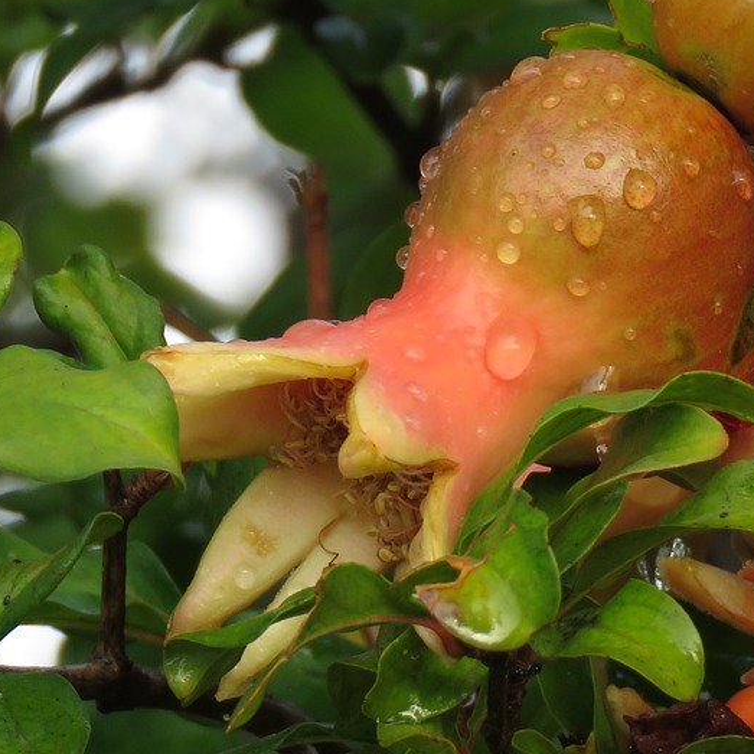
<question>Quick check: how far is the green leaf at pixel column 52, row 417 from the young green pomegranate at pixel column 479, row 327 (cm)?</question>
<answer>3.6</answer>
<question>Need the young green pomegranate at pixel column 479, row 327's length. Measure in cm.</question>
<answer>6.2</answer>
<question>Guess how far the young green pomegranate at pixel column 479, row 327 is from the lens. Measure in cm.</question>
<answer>25.2</answer>
